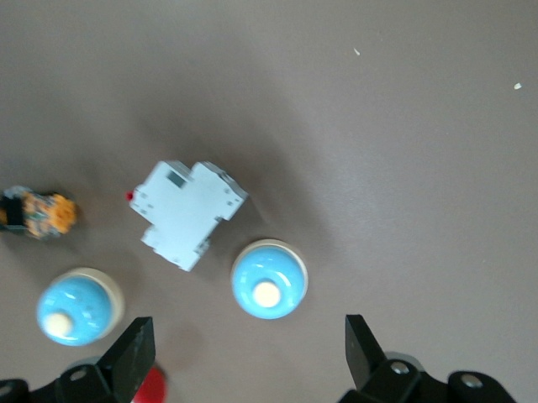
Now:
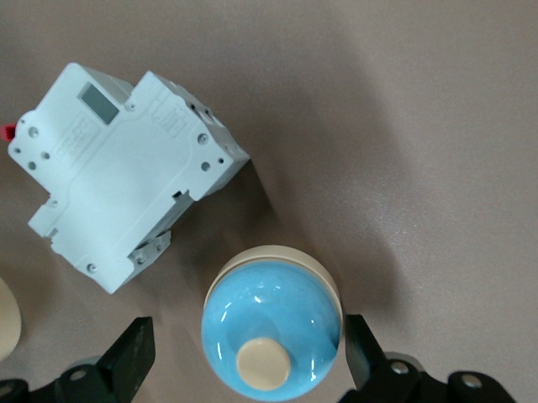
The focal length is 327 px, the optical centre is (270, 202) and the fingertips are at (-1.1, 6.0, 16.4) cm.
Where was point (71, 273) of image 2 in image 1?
[158, 266]
